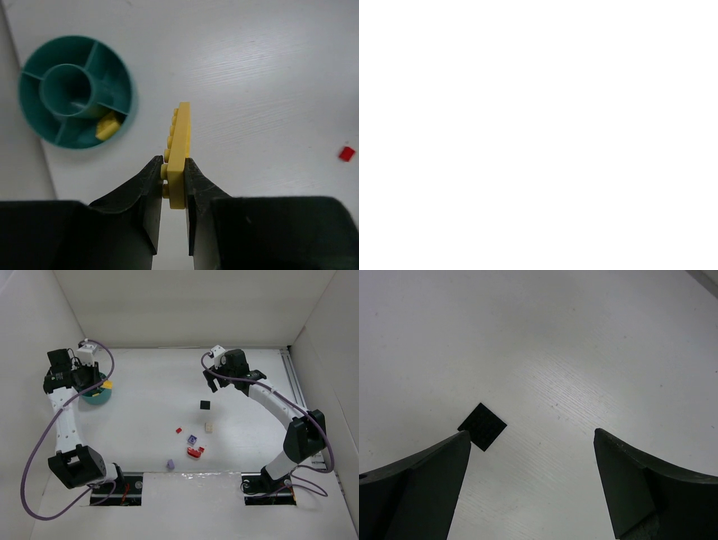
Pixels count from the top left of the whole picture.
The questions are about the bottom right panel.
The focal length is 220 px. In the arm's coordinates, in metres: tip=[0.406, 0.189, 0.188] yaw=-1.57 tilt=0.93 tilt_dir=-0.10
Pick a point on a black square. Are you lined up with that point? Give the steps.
Black square: pixel (482, 427)
Going straight down, the gripper lands at: (520, 426)
Gap right in the image: about -0.051 m
Gap up in the image: about 0.000 m
Image right, in the arm's axes = (cos(yaw), sin(yaw)) = (cos(-1.57), sin(-1.57)) = (0.001, -1.000)
Image up, in the arm's axes = (-sin(yaw), cos(yaw)) = (1.000, 0.001)
Move = gap right * image right + gap up * image up = -0.051 * (0.001, -1.000) + 0.000 * (1.000, 0.001) = (0.000, 0.051) m
New position = tip + move = (0.406, 0.189) + (0.000, 0.051) = (0.406, 0.240) m
Distance to move = sqrt(0.000^2 + 0.051^2) = 0.051 m
Lined up (within 0.02 m)? 0.051 >= 0.02, so no
